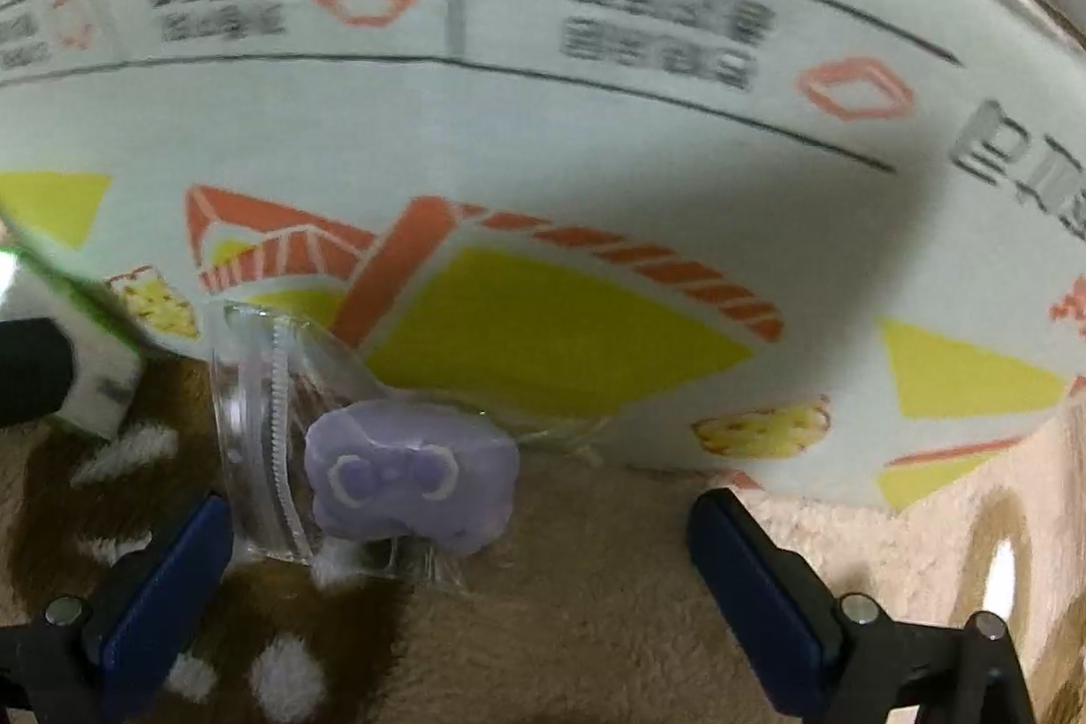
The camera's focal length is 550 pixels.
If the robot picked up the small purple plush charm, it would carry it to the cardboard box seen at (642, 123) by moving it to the right in the frame.
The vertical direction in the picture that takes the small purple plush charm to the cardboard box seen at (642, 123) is up.
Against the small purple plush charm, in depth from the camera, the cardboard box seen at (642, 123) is closer.
